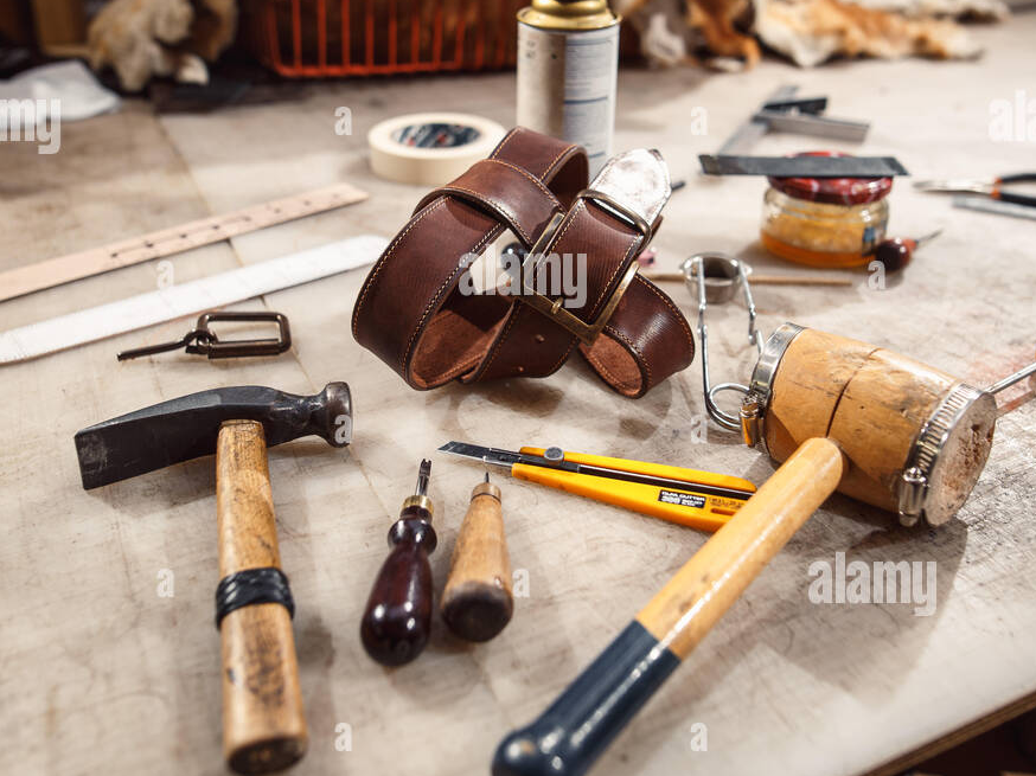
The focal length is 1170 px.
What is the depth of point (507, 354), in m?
0.649
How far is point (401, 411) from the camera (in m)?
0.641
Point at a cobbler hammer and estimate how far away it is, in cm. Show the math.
Pixel: (240, 540)
Opposite edges: (209, 393), (276, 769)
Size in pixels = sqrt((276 - 209)^2 + (769 - 393)^2) = 382 px
Real size ≈ 16.6 cm
Depth = focal length * real size / size in pixels = 1170 * 16.6 / 382 = 50.8 cm
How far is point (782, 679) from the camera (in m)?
0.480
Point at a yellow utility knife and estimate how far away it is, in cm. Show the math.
Pixel: (624, 482)
Opposite edges: (439, 448), (740, 504)
Size in pixels = sqrt((740 - 439)^2 + (504 - 448)^2) = 306 px
Real size ≈ 14.9 cm
Depth = focal length * real size / size in pixels = 1170 * 14.9 / 306 = 57.0 cm
